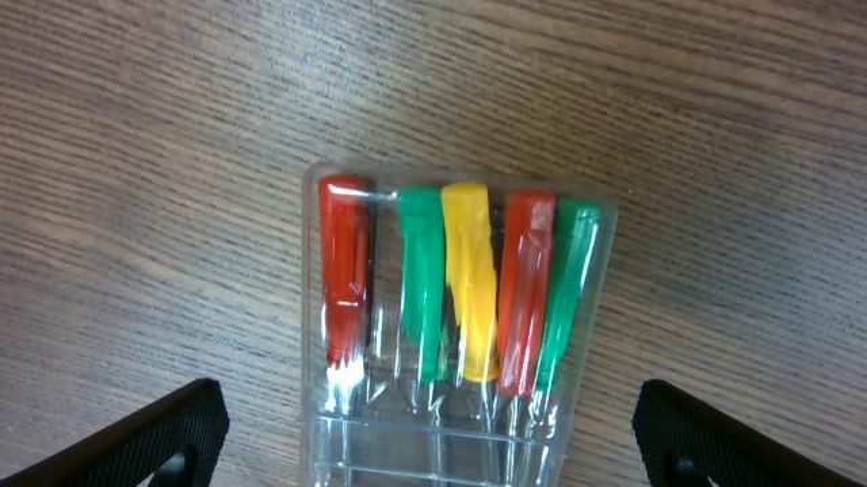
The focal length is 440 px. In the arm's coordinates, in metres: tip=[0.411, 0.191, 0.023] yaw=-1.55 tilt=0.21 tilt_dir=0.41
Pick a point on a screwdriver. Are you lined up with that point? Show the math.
Screwdriver: at (470, 272)
Where the gripper would land: (437, 345)
Gap right in the image ~ 0.008 m
Gap up in the image ~ 0.023 m
Image right, in the arm's axes = (cos(yaw), sin(yaw)) = (cos(-1.55), sin(-1.55)) = (0.021, -1.000)
Image up, in the arm's axes = (-sin(yaw), cos(yaw)) = (1.000, 0.021)
Move = gap right * image right + gap up * image up = 0.008 * (0.021, -1.000) + 0.023 * (1.000, 0.021) = (0.023, -0.008) m
New position = tip + move = (0.411, 0.191) + (0.023, -0.008) = (0.434, 0.183) m
Length of the move = sqrt(0.023**2 + (-0.008)**2) = 0.024 m
Lined up (within 0.02 m)? 0.024 >= 0.02, so no
